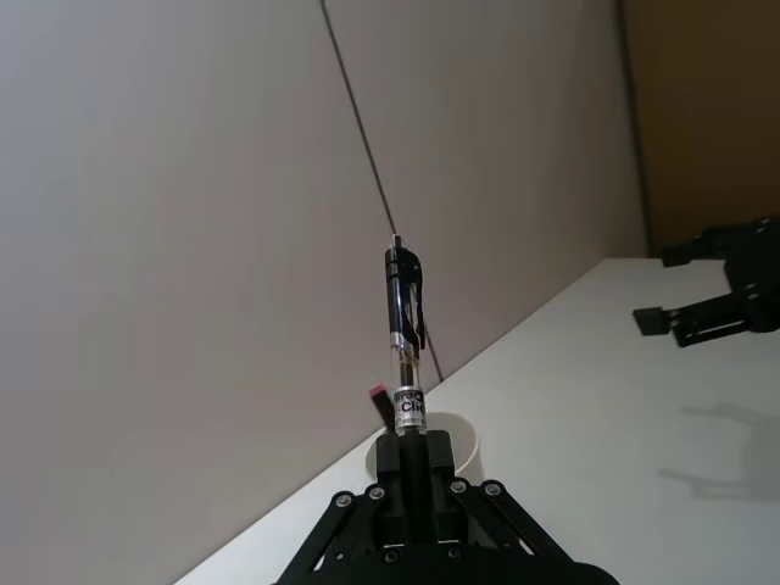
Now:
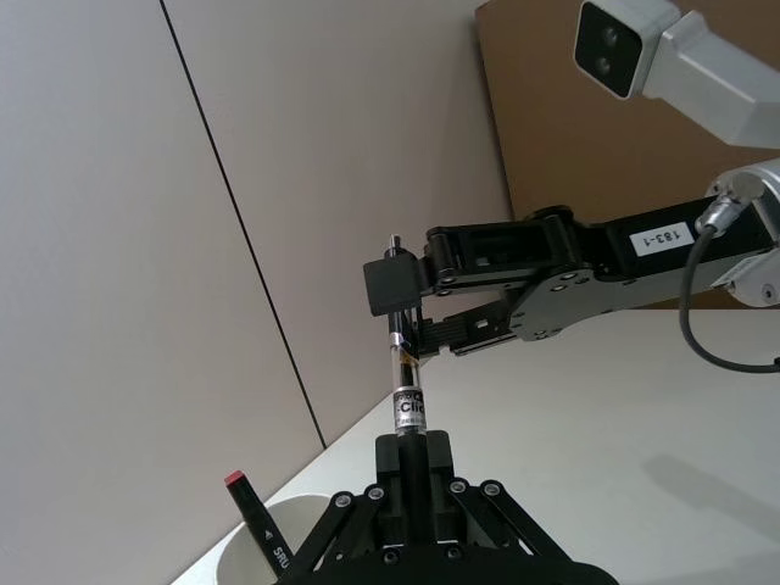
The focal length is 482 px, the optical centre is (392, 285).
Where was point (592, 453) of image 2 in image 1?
[725, 399]
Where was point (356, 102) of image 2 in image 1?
[490, 34]
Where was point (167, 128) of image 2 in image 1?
[318, 67]
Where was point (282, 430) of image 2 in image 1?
hidden
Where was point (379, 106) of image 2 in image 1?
[514, 37]
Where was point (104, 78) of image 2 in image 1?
[267, 22]
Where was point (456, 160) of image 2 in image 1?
[591, 93]
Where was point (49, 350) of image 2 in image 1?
[227, 265]
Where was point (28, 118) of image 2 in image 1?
[211, 63]
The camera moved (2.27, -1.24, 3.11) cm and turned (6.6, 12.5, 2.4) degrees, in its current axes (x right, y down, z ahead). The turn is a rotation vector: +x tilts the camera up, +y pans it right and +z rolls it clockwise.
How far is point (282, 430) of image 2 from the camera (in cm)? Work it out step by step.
In image 1: hidden, so can't triangulate
Depth ≈ 54.8 cm
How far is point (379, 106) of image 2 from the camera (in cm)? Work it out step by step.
In image 1: (514, 37)
Lens distortion: small
With the camera's turn undone = (514, 37) rotated by (-6.6, -12.5, -2.4) degrees = (395, 107)
Disparity in x = 395 - 379 = 16 px
Pixels from centre = 395 - 392 = 3 px
Depth = (focal length × move right - pixels from centre × move ahead) / disparity = (482 × 2.27 - 3 × 3.11) / 16 = (1094.14 - 9.33) / 16 = 1084.81 / 16 = 67.8 cm
